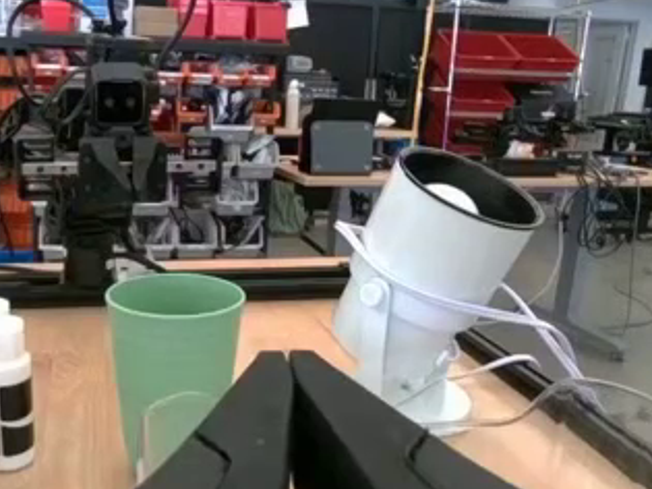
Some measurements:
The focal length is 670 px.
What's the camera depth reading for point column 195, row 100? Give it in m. Measured from the camera, point column 195, row 100 is 2.25m away.
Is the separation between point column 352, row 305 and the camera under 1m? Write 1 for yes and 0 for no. 1
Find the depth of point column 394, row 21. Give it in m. Measured from the camera, point column 394, row 21 is 4.66m away.
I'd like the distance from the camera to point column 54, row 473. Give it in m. From the viewpoint of this photo, point column 54, row 473 is 0.42m away.
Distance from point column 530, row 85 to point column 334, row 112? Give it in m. The Euclidean distance from point column 334, row 112 to point column 530, row 85 measures 2.18m.
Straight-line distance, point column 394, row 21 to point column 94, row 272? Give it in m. Straight-line distance, point column 394, row 21 to point column 94, row 272: 4.28m.
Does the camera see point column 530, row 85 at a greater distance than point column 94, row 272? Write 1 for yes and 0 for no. 1
